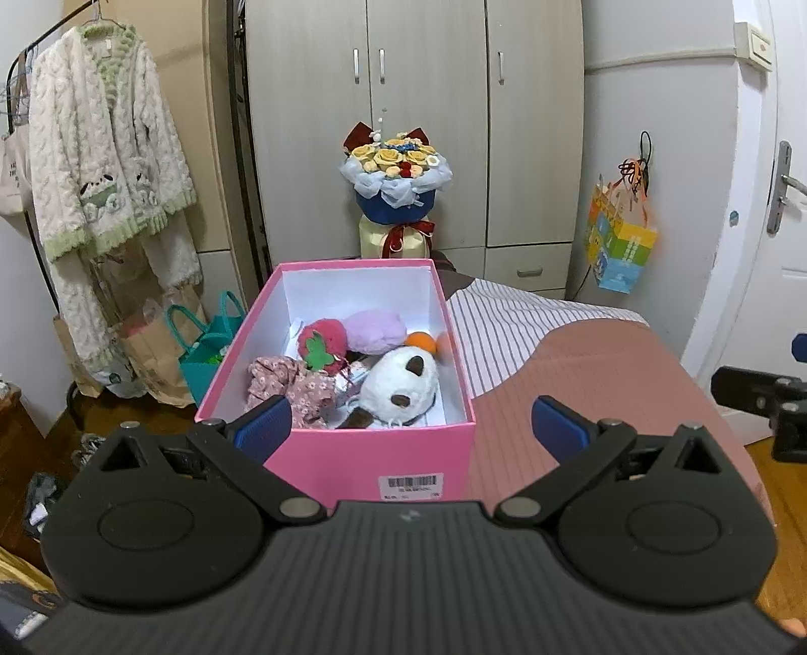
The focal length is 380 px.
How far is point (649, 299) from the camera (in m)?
0.860
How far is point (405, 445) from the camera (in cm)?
24.8
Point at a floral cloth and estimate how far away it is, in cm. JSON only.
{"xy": [309, 392], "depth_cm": 33.0}
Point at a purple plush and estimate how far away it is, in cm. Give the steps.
Pixel: (373, 330)
Endpoints: (347, 338), (404, 325)
Span in the image = sqrt((404 - 347)^2 + (338 - 325)^2) = 58 px
True span: about 6.1 cm
Distance from the camera = focal length * true span / span in the image = 380 * 6.1 / 58 = 40.0 cm
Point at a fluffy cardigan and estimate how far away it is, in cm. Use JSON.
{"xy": [107, 160], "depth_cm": 67.8}
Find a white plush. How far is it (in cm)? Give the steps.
Pixel: (388, 378)
Endpoints: (378, 419), (426, 352)
Span in the image = sqrt((426 - 378)^2 + (419 - 352)^2) = 82 px
True span: about 8.4 cm
Distance from the camera = focal length * true span / span in the image = 380 * 8.4 / 82 = 38.9 cm
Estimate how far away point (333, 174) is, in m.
1.054
